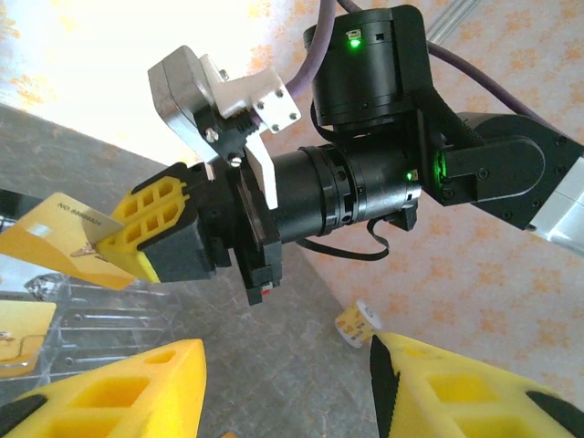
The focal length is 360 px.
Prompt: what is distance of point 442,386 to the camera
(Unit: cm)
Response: Approx. 7.1 centimetres

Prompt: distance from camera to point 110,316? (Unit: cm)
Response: Approx. 36.7 centimetres

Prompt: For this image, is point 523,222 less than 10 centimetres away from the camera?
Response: No

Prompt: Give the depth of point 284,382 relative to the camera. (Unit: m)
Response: Approx. 0.481 metres

